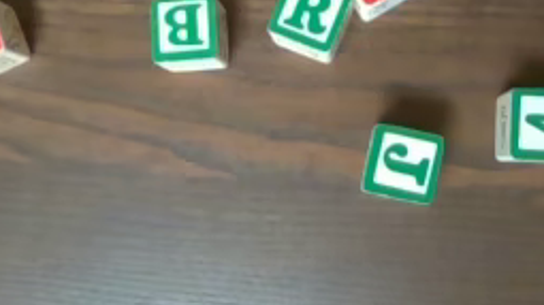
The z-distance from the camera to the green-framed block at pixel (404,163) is 30 cm.
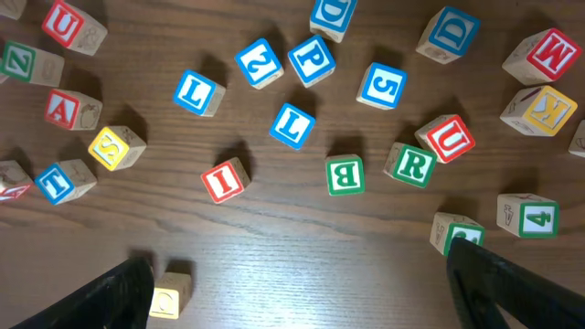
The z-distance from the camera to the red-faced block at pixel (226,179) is 26 cm.
